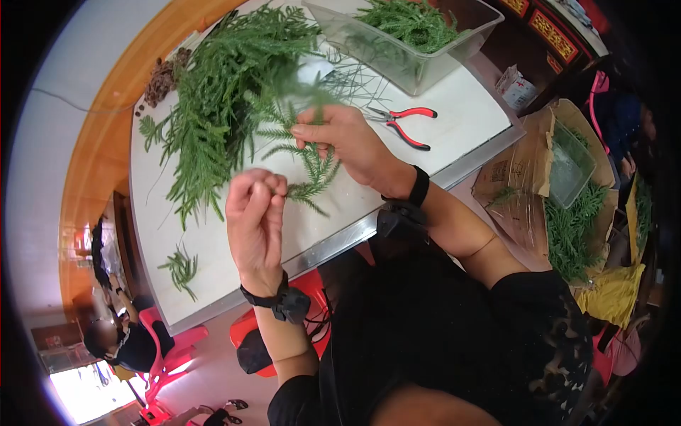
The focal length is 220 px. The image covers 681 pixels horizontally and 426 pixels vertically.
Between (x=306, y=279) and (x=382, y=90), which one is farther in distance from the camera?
(x=306, y=279)

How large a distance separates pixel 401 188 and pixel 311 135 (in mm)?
115

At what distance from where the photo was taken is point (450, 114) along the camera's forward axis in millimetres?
329

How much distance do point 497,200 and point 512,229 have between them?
0.493 ft

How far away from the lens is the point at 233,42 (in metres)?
0.288

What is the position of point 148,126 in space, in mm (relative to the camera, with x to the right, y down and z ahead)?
(-720, -348, 528)

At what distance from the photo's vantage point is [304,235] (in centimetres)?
36.7

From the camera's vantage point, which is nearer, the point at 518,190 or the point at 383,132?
the point at 383,132

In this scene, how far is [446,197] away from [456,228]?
0.151 feet

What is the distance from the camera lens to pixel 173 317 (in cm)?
41.8

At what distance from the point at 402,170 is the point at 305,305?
182mm

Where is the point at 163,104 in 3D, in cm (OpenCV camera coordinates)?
(-66.3, -43.3, 53.8)

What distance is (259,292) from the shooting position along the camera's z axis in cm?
24.2

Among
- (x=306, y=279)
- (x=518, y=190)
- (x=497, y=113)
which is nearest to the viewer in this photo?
(x=497, y=113)

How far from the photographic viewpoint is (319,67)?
0.357m

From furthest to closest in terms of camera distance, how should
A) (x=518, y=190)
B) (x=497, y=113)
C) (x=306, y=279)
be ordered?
(x=306, y=279) → (x=518, y=190) → (x=497, y=113)

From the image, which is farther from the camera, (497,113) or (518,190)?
(518,190)

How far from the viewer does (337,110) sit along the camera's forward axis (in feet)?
0.731

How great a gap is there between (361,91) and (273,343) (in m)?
0.473

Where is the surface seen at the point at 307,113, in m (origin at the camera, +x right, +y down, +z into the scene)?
(-0.035, -0.119, 0.226)

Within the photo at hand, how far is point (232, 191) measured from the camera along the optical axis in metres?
0.204

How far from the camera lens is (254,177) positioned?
18.3 centimetres

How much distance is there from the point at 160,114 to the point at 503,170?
4.748 ft
